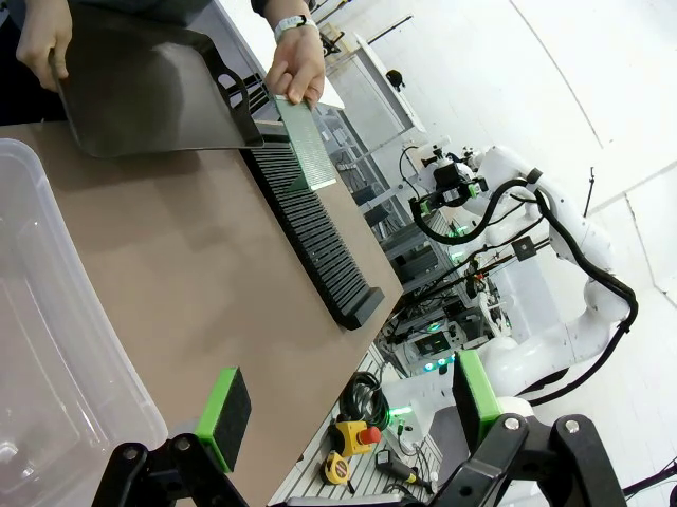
distance camera to the point at 42,53 (centimetres):
31
range to the point at 414,20 (centimetres):
362
greater camera distance (the point at 47,470, the point at 365,254):
point at 365,254
estimated 3D distance, the point at 470,334 to the point at 47,470 (centimetres):
281
dist the point at 99,155 to the point at 645,301 (centimetres):
516
closer: the point at 645,301 or the point at 99,155:
point at 99,155
spatial distance the point at 365,254 to the point at 414,20 (centimetres):
376
the point at 470,334 depth estimate (centimetres):
273
